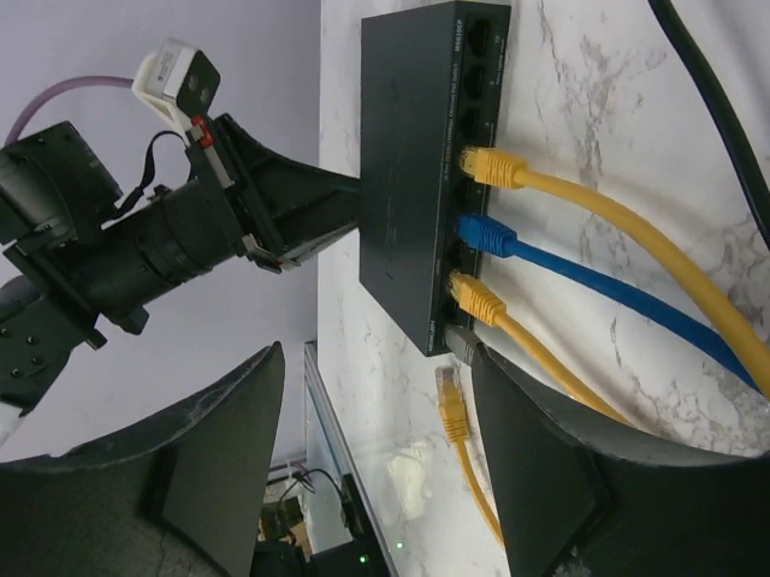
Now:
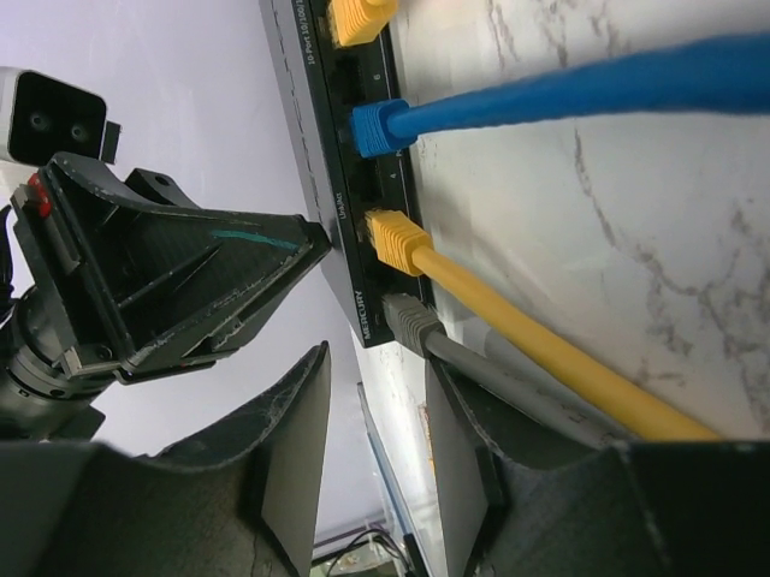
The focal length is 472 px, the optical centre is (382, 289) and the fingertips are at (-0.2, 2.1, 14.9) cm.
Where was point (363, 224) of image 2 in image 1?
[447, 279]
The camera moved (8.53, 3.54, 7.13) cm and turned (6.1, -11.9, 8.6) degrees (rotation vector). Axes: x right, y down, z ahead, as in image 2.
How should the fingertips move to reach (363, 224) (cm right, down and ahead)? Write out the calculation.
In image 1: (447, 279)
Lens distortion: small
With the camera's turn undone = (447, 279) rotated by (-6.1, 11.9, -8.6) degrees = (553, 312)
Disparity in x = 553 − 363 = 190 px
Pixels from centre = 553 − 382 = 171 px
Depth = (focal length × move right − pixels from centre × move ahead) / disparity = (472 × 8.53 − 171 × 7.13) / 190 = (4026.16 − 1219.23) / 190 = 2806.93 / 190 = 14.8 cm
Right of the camera = (x − centre x) × depth / focal length = (363 − 382) × 14.8 / 472 = -0.6 cm
Down from the camera = (y − centre y) × depth / focal length = (224 − 289) × 14.8 / 472 = -2.0 cm
Offset = (right, down, depth) − fingertips = (-0.6, -2.0, 14.8) − (-0.2, 2.1, 14.9) = (-0.4, -4.1, -0.1) cm
Between the fingers? no
